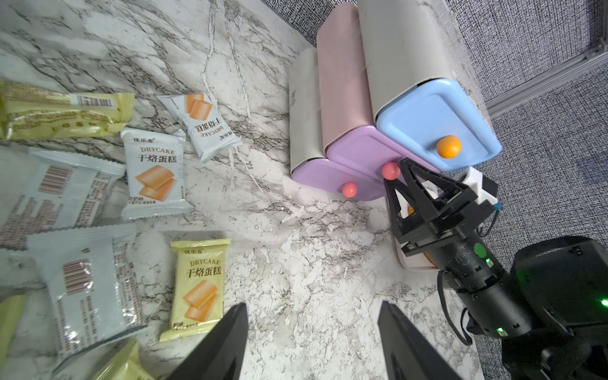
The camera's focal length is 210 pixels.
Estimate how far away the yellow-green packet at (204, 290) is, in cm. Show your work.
Physical size ≈ 4.2 cm
Endpoints: (175, 287), (223, 293)
Apparent size = √((223 - 175)² + (293 - 287)²) = 48 px
Distance from the camera = focal length · physical size / apparent size = 210 · 4.2 / 48 = 18.4 cm
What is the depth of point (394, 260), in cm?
43.6
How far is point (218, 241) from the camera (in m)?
0.217
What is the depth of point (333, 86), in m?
0.267
